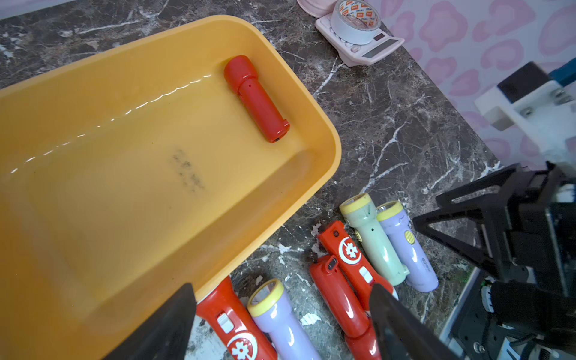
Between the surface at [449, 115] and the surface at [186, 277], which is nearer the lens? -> surface at [186, 277]
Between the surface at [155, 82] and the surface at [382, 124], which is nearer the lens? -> surface at [155, 82]
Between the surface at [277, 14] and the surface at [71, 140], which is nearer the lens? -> surface at [71, 140]
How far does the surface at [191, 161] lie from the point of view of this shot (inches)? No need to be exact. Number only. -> 11
